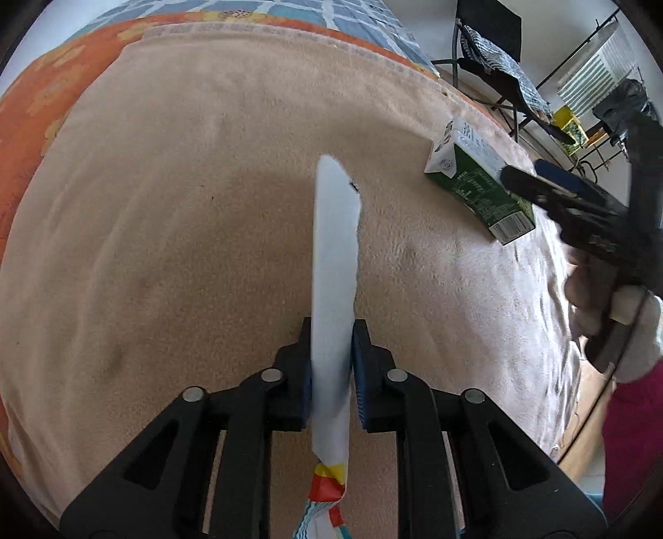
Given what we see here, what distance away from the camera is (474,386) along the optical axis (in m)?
0.144

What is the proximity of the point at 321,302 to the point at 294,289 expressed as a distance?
0.079ft

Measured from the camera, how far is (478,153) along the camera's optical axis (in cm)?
16.2

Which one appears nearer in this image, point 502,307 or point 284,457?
point 284,457

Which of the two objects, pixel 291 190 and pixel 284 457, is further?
pixel 291 190

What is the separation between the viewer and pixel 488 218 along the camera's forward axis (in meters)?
0.186

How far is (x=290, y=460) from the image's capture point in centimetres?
9.5

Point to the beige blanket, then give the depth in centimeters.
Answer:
[165, 248], 10.5 centimeters

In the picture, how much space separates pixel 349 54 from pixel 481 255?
257mm

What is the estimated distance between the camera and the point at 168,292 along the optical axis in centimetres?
10.0

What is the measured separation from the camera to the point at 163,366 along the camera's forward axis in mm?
89

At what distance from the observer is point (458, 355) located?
0.147m

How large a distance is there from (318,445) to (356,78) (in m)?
0.289

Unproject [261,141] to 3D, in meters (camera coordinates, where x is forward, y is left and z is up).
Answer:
(0.143, 0.045, 0.076)

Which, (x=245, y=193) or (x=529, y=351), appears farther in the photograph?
(x=529, y=351)

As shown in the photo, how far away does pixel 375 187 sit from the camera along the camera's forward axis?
0.163m

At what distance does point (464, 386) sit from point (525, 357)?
9.9cm

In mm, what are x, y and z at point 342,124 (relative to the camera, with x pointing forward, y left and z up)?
(173, -8, 104)
